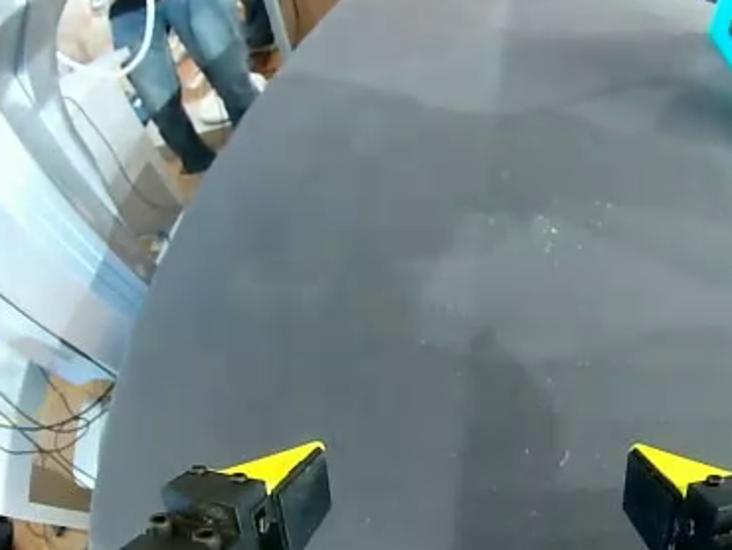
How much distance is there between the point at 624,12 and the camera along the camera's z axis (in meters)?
0.493

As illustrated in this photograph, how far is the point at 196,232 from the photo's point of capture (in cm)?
38.0

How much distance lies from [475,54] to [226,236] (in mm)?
356

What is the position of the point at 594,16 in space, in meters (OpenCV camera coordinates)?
(0.321, -0.417, 0.487)

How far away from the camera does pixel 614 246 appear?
27.9cm

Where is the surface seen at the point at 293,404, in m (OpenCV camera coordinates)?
(-0.052, 0.086, 0.272)

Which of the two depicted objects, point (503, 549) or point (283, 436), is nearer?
point (503, 549)

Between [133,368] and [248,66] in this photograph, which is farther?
[248,66]

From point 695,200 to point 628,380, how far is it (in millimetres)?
196

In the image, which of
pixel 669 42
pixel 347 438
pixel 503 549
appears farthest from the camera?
pixel 669 42

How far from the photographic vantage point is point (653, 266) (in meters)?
0.262

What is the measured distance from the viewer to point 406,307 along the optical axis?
0.291m

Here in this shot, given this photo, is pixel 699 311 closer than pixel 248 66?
Yes

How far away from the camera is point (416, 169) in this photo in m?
0.359

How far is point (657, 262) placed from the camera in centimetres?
26.3

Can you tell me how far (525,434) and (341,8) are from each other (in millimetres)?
683

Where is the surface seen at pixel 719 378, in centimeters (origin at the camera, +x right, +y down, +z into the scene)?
(24.1, 7.2, 20.6)

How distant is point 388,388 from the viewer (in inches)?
10.36

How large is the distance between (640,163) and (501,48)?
0.246 metres

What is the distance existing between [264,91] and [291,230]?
24.9 cm

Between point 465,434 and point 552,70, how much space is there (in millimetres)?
414

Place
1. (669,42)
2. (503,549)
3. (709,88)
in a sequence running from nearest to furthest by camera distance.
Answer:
1. (503,549)
2. (709,88)
3. (669,42)

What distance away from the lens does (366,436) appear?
9.85 inches
